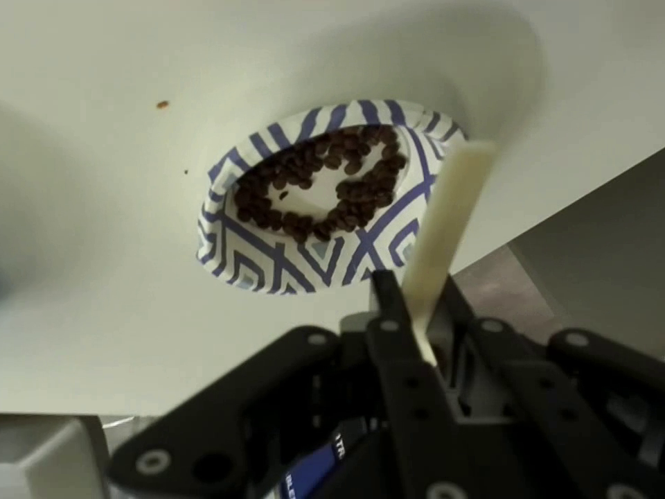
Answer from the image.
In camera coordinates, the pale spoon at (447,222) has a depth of 141 millimetres.
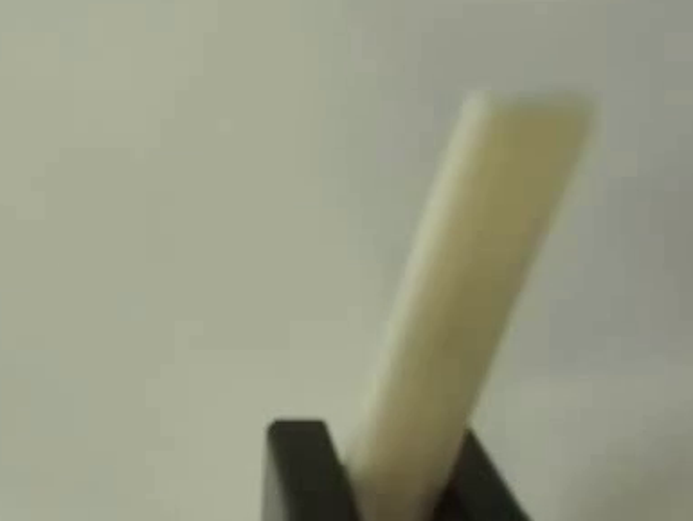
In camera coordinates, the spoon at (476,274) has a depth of 150 millimetres.
